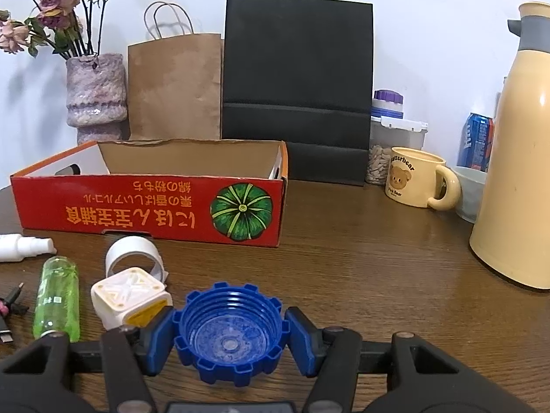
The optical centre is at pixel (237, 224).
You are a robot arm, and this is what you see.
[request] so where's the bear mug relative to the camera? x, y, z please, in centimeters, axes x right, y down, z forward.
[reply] (27.7, -9.6, 42.7)
